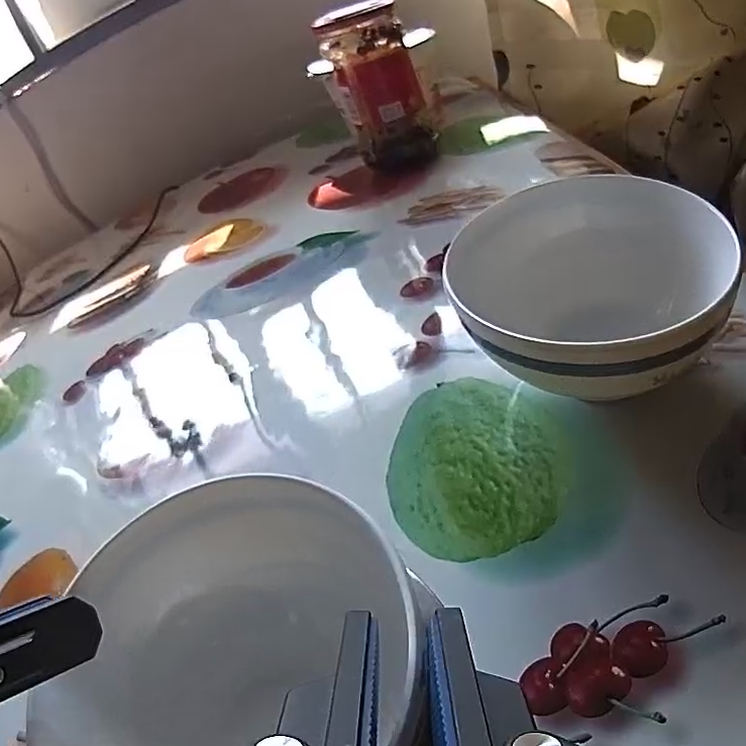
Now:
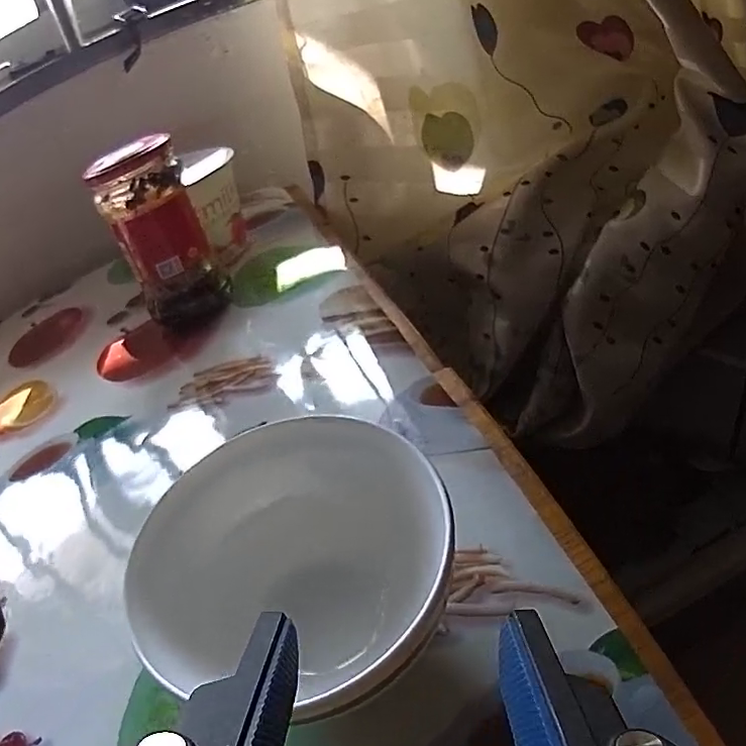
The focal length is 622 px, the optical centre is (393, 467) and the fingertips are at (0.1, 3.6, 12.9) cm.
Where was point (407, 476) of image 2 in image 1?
[686, 211]
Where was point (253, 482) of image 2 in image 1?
[541, 222]
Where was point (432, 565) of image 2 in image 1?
[721, 272]
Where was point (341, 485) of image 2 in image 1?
[624, 219]
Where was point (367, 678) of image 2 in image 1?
[671, 336]
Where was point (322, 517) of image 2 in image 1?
[609, 242]
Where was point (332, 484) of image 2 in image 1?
[615, 219]
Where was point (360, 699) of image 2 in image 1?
[662, 358]
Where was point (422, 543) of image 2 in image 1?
[706, 258]
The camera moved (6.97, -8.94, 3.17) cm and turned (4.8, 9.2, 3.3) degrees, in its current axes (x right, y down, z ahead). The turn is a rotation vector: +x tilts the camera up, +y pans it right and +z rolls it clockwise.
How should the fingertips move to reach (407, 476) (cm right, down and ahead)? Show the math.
Match in image 1: (686, 211)
Lens distortion: too large to triangulate
Depth ≈ 20.0 cm
Right of the camera = (x - centre x) × depth / focal length = (407 - 393) × 20.0 / 622 = 0.5 cm
Down from the camera = (y - centre y) × depth / focal length = (476 - 467) × 20.0 / 622 = 0.3 cm
Offset = (right, down, depth) - fingertips = (0.5, 0.3, 20.0) - (0.1, 3.6, 12.9) = (0.4, -3.3, 7.1) cm
Between the fingers? no
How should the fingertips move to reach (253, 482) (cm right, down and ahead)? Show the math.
Match in image 1: (541, 222)
Lens distortion: too large to triangulate
Depth ≈ 22.2 cm
Right of the camera = (x - centre x) × depth / focal length = (253 - 393) × 22.2 / 622 = -5.0 cm
Down from the camera = (y - centre y) × depth / focal length = (482 - 467) × 22.2 / 622 = 0.5 cm
Offset = (right, down, depth) - fingertips = (-5.0, 0.5, 22.2) - (0.1, 3.6, 12.9) = (-5.1, -3.1, 9.3) cm
Between the fingers? no
